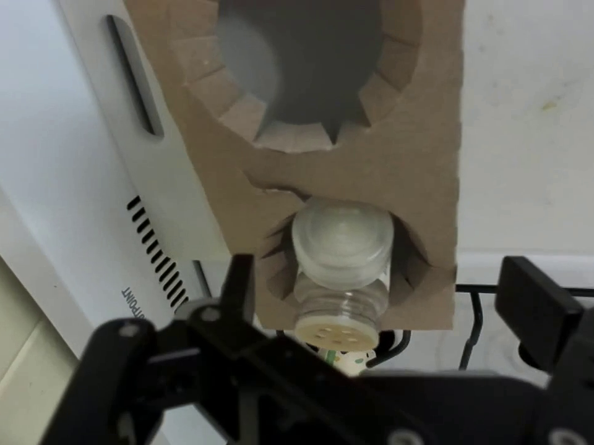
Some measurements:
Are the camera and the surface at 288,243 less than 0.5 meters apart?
Yes
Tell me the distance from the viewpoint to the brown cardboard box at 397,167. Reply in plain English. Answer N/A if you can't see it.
The brown cardboard box at 397,167 has a depth from the camera of 0.176 meters.
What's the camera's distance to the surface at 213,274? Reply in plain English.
From the look of it, the surface at 213,274 is 0.401 meters from the camera.
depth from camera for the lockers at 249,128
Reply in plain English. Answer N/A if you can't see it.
N/A
